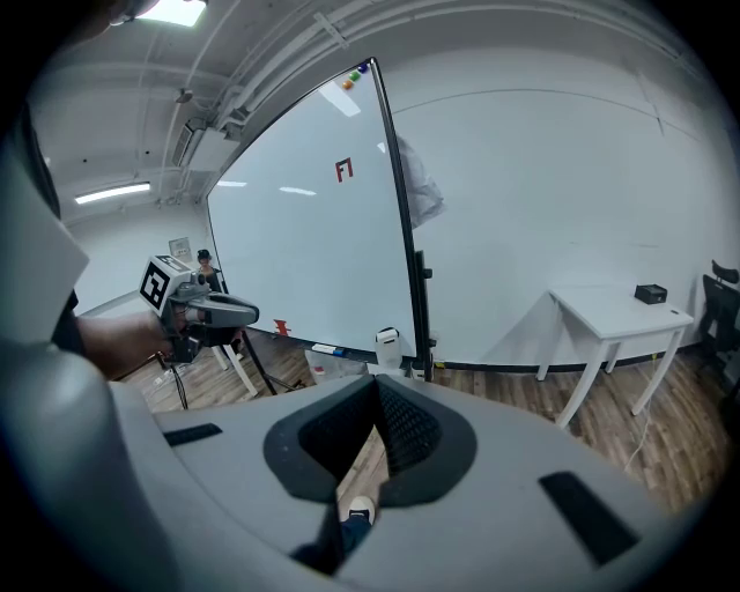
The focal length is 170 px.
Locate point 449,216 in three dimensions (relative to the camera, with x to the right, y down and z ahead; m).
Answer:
(0.517, -0.510, 1.076)

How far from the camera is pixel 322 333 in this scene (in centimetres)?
65.2

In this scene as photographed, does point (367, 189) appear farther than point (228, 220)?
No

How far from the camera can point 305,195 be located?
1.588 ft

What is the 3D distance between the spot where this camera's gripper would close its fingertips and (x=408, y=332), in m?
0.403

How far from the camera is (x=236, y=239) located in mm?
743

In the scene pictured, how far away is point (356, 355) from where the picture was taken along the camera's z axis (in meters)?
0.582

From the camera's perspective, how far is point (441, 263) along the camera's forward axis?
1.207 m

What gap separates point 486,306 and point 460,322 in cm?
23.0

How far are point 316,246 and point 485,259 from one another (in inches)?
42.82

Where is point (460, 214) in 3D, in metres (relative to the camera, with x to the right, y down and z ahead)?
(0.585, -0.517, 1.037)

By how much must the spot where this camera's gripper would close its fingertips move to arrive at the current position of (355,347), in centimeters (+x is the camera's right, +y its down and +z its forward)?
(-5.5, 14.4, 48.9)

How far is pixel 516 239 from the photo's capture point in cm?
92.6

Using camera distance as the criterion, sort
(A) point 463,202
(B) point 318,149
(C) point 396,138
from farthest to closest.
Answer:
(A) point 463,202
(B) point 318,149
(C) point 396,138

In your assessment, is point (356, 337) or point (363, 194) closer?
point (363, 194)

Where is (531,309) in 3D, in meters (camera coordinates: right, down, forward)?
(1.147, 0.128, 1.004)

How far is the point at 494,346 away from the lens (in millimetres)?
1216

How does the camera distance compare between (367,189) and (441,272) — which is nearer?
(367,189)

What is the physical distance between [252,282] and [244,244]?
195 millimetres

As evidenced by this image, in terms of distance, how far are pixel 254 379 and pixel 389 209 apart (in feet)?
7.492

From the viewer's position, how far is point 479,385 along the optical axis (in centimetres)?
120.9

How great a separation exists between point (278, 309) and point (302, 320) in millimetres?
161

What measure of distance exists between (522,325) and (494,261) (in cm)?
54.9

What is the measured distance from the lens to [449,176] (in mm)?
979

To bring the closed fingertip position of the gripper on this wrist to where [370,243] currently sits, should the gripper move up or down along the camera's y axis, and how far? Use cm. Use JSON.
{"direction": "up", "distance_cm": 18.1}

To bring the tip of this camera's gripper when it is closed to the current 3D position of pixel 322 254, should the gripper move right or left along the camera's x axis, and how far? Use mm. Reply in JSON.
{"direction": "left", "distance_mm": 154}

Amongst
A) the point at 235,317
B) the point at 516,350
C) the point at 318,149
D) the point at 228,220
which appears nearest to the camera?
the point at 235,317
